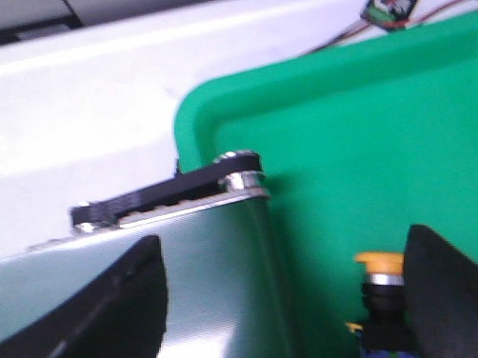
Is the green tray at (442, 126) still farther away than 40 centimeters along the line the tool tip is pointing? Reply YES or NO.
NO
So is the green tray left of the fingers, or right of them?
Right, judging by the image.
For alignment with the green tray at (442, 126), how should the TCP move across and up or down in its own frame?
Go 11.2 centimeters right and 4.0 centimeters down.
